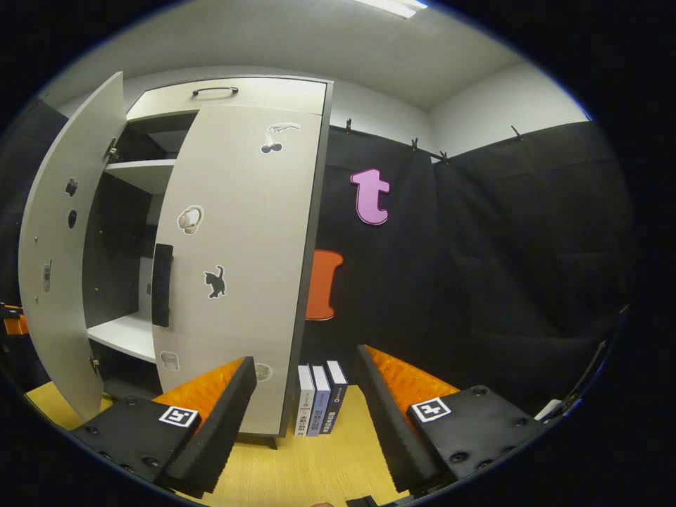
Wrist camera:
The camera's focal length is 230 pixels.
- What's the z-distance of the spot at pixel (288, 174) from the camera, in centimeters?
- Maybe 35.3 cm.
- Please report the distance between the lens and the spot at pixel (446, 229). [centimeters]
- The spot at pixel (446, 229) sits about 104.0 cm away.
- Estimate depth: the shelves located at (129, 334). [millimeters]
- Estimated at 321 mm.
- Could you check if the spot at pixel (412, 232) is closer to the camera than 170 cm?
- yes
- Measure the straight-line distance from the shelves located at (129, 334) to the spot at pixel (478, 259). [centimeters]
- The distance is about 123.9 cm.
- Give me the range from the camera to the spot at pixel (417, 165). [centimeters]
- About 112.8 cm.
